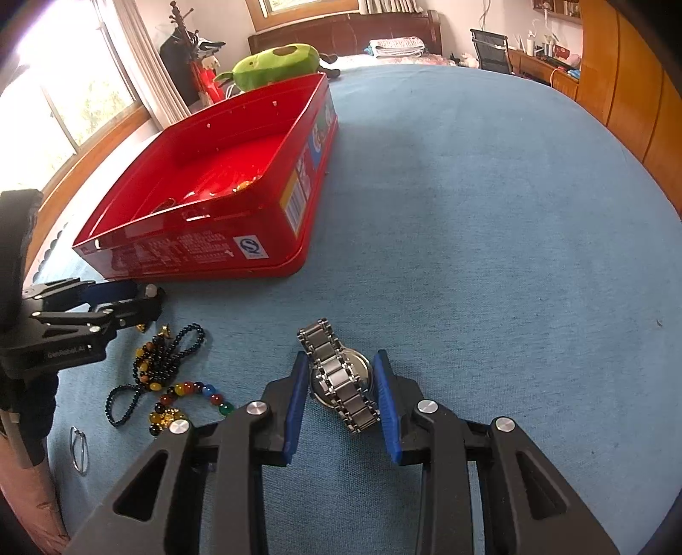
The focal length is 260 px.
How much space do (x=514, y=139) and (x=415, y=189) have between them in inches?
6.52

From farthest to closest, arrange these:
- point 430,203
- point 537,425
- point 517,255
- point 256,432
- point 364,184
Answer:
point 364,184 > point 430,203 > point 517,255 > point 537,425 > point 256,432

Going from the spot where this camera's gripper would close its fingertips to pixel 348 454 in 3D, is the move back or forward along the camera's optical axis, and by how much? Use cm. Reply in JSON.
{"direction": "back", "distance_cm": 2.2}

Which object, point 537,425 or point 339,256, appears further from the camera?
point 339,256

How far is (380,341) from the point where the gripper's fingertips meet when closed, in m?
0.022

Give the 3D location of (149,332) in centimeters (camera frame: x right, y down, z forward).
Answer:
(-14.9, 3.2, 16.3)

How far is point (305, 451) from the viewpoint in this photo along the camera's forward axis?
0.363ft

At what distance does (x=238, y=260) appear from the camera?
0.152m

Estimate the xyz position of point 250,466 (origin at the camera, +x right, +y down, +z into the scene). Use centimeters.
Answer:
(-2.2, 4.3, 5.2)

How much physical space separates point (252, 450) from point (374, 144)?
0.841 ft

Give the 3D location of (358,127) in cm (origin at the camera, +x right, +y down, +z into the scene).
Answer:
(2.0, -18.2, 25.1)

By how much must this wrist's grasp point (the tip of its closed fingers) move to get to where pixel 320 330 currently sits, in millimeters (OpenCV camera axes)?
(-10, -18, -8)

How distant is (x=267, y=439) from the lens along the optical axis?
2.62 inches

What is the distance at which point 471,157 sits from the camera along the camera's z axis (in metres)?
0.196

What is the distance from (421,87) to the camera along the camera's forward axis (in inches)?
12.19

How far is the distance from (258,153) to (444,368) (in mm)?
286

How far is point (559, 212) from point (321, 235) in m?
0.194

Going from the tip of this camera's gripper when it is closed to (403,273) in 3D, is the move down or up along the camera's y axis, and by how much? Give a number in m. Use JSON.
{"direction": "up", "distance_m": 0.047}

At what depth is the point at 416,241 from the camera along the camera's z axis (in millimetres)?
159

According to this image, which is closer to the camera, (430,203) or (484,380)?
(484,380)

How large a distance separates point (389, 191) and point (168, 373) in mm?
203

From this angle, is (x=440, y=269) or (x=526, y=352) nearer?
(x=526, y=352)

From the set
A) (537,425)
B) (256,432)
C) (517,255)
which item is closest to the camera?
(256,432)

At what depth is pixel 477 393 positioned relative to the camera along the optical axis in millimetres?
109

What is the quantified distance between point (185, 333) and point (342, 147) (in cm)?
21.7

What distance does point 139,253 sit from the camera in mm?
152

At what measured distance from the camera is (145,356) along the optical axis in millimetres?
139
